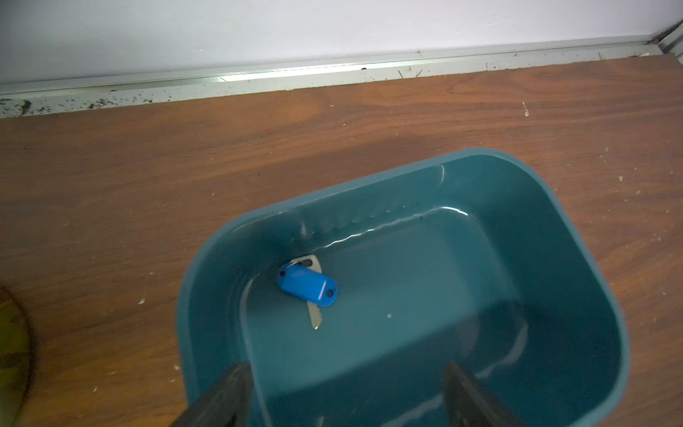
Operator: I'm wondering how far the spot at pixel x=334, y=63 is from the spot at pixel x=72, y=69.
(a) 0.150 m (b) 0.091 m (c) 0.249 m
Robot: (c)
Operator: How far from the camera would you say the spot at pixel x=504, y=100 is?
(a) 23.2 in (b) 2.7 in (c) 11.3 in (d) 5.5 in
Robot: (c)
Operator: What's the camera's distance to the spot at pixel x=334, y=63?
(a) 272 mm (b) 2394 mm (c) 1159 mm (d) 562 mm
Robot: (a)
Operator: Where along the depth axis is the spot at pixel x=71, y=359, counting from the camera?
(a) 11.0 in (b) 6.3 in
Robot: (b)
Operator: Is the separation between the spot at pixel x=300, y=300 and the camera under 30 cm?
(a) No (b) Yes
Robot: (b)
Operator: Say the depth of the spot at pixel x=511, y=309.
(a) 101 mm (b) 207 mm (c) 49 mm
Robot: (b)
